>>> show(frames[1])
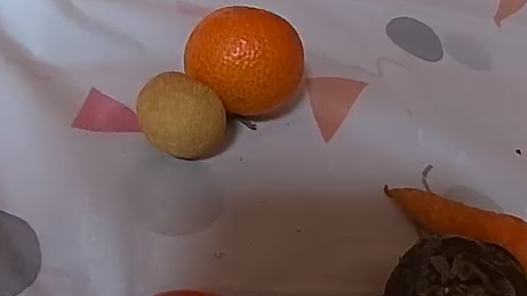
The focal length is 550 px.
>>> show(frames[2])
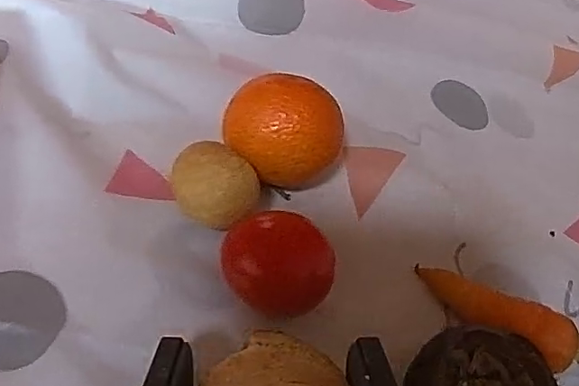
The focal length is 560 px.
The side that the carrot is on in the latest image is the right.
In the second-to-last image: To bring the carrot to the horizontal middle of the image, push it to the left.
